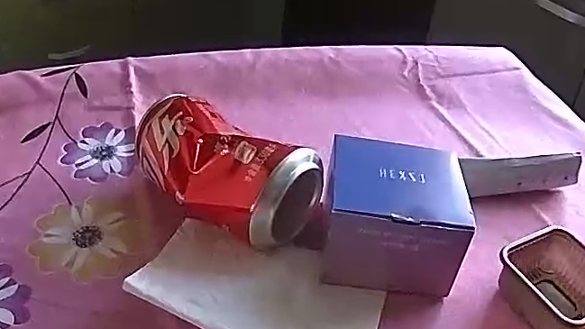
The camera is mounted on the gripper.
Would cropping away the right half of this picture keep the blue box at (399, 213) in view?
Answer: No
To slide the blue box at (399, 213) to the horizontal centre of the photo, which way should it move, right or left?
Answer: Left
